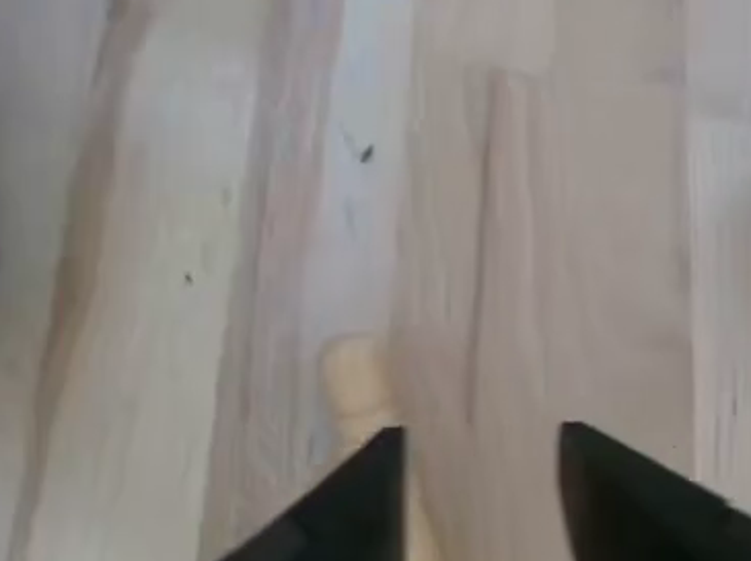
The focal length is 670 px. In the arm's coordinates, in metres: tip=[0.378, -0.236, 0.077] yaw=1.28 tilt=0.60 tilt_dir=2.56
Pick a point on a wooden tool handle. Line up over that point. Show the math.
Wooden tool handle: pixel (359, 383)
Going straight down, the gripper lands at: (399, 463)
Gap right in the picture ≈ -0.011 m
Gap up in the picture ≈ 0.022 m
Picture right, in the arm's axes = (cos(yaw), sin(yaw)) = (cos(1.28), sin(1.28)) = (0.287, 0.958)
Picture up, in the arm's axes = (-sin(yaw), cos(yaw)) = (-0.958, 0.287)
Move = gap right * picture right + gap up * picture up = -0.011 * (0.287, 0.958) + 0.022 * (-0.958, 0.287) = (-0.024, -0.004) m
New position = tip + move = (0.378, -0.236) + (-0.024, -0.004) = (0.354, -0.240) m
Distance to move = sqrt((-0.024)^2 + (-0.004)^2) = 0.024 m
Lined up before the move (within 0.02 m)? 0.024 >= 0.02, so no
